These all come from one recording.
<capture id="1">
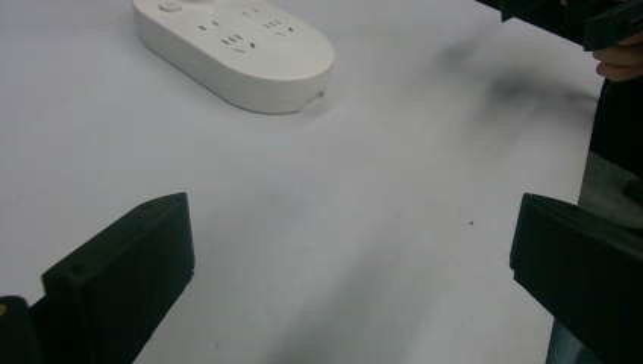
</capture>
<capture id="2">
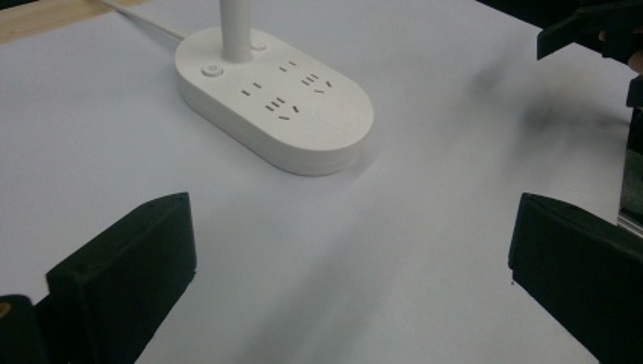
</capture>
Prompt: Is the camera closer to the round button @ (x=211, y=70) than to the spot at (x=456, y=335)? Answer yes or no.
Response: No

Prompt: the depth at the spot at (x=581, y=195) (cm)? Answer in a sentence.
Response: Relative to the camera, the spot at (x=581, y=195) sits at a depth of 28.8 centimetres.

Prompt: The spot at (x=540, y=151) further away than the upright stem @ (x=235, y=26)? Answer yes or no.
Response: Yes

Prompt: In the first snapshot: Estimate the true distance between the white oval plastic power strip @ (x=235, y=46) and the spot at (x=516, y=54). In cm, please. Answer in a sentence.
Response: The white oval plastic power strip @ (x=235, y=46) and the spot at (x=516, y=54) are 35.3 centimetres apart.

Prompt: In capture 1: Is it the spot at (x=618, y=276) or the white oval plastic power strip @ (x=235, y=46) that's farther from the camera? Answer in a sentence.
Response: Of the spot at (x=618, y=276) and the white oval plastic power strip @ (x=235, y=46), the more remote from the camera is the white oval plastic power strip @ (x=235, y=46).

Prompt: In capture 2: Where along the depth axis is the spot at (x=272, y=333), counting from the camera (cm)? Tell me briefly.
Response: The depth of the spot at (x=272, y=333) is 18.2 centimetres.

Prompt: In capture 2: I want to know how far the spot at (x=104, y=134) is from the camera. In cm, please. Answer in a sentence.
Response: From the lens, the spot at (x=104, y=134) is about 24.4 centimetres away.

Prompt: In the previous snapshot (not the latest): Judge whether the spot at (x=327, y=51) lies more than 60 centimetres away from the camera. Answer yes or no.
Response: No

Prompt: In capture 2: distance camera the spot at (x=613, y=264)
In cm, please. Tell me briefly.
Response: The spot at (x=613, y=264) is at a depth of 6.3 centimetres.

